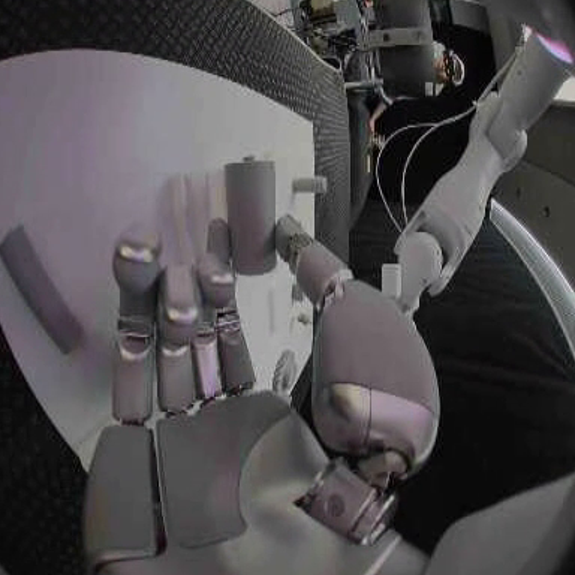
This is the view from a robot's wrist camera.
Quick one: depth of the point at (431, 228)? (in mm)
337 mm
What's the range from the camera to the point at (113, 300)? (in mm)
84 mm
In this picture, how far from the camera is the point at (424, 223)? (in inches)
13.7 in
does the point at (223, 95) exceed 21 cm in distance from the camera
nope
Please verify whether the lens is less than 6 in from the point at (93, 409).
yep
